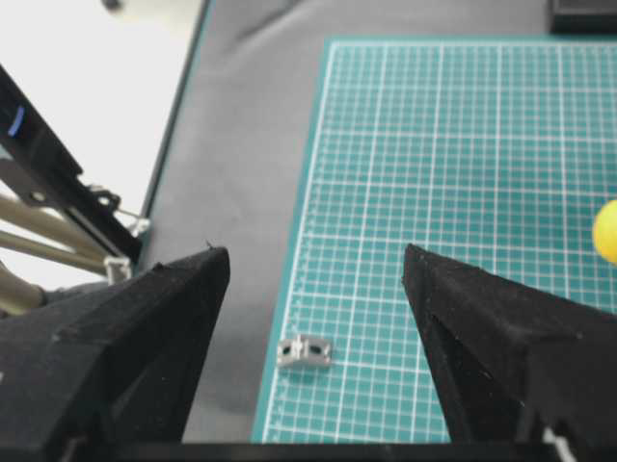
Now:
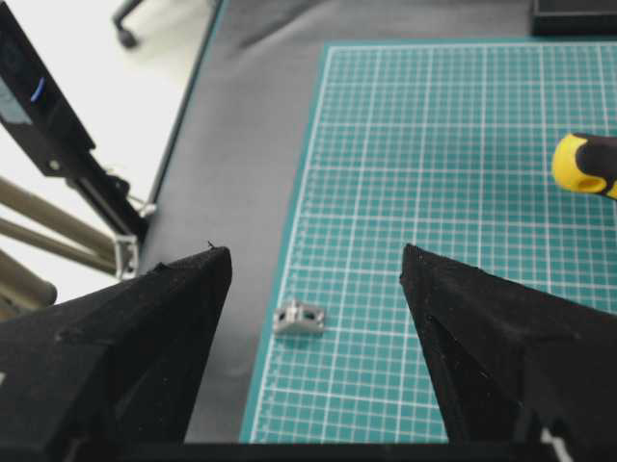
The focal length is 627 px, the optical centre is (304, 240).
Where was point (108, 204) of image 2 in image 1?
[98, 229]
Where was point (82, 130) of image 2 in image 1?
[67, 157]
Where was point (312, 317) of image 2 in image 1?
[318, 350]
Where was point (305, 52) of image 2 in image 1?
[305, 48]
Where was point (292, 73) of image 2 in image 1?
[292, 72]
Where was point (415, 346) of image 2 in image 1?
[427, 383]
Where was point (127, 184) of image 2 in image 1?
[117, 198]
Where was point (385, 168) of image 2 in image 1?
[393, 184]
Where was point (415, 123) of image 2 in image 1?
[425, 133]
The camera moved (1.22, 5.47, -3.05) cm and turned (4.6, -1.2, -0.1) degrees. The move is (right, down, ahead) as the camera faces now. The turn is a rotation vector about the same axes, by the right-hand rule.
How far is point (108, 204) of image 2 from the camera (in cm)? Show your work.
Match in image 1: (98, 229)
Lens distortion: small
Without the rotation = (98, 229) rotated by (-4.6, 1.2, 0.1) degrees = (112, 279)
Shift in y = 279 - 204 = 75 px
Pixels from centre = 279 - 240 = 39 px
Depth = (focal length · move down - pixels from centre · move ahead) / shift = (627 · 5.47 - 39 · (-3.05)) / 75 = (3429.69 - (-118.95)) / 75 = 3548.64 / 75 = 47.3 cm
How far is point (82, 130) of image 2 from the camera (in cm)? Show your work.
Match in image 1: (67, 157)
Lens distortion: small
Without the rotation = (67, 157) rotated by (-4.6, 1.2, 0.1) degrees = (84, 208)
Shift in y = 208 - 130 = 78 px
Pixels from centre = 208 - 240 = -32 px
Depth = (focal length · move down - pixels from centre · move ahead) / shift = (627 · 5.47 - (-32) · (-3.05)) / 78 = (3429.69 - 97.6) / 78 = 3332.09 / 78 = 42.7 cm
